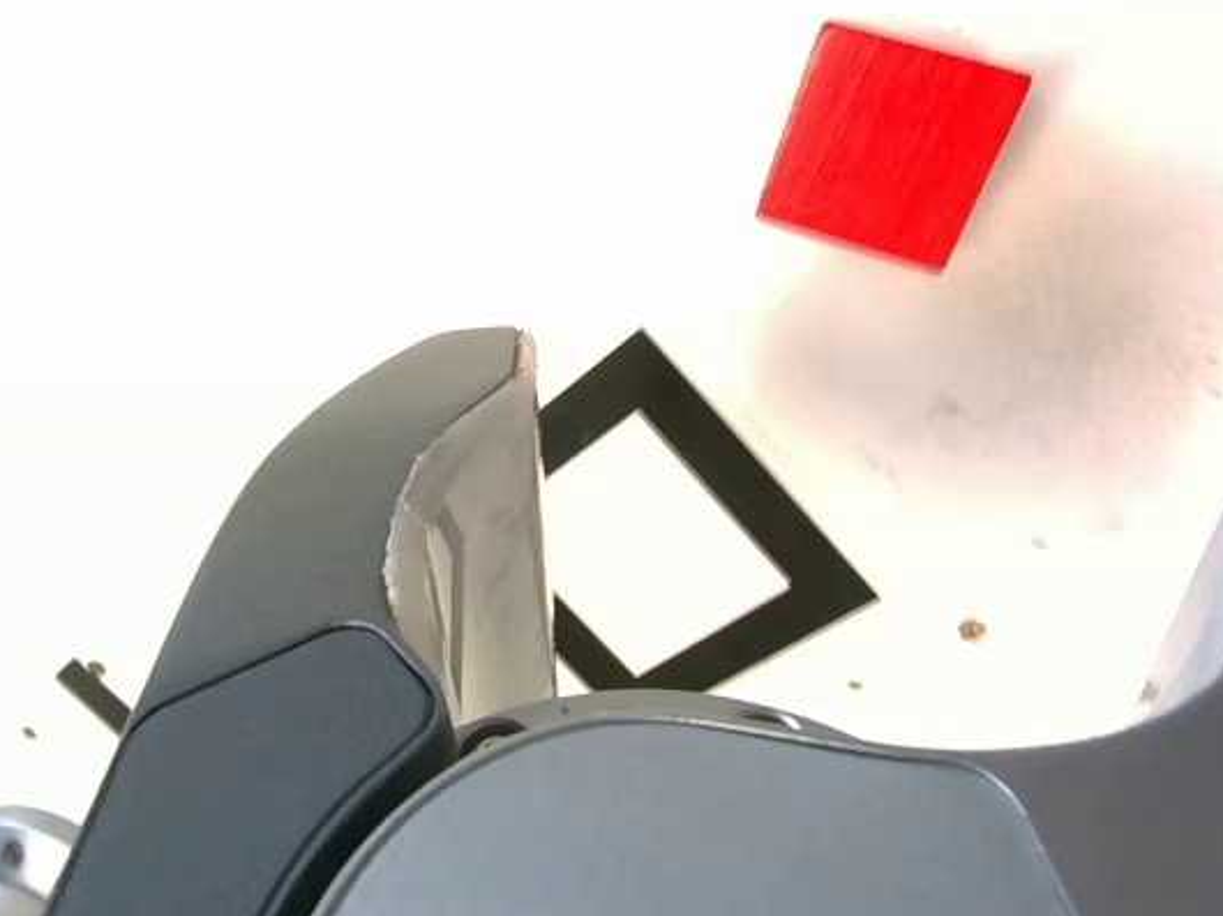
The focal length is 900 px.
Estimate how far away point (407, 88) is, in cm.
23.7
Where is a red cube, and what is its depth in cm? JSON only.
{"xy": [894, 141], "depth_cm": 17.8}
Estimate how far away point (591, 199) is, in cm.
23.6
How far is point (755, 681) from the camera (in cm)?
28.3
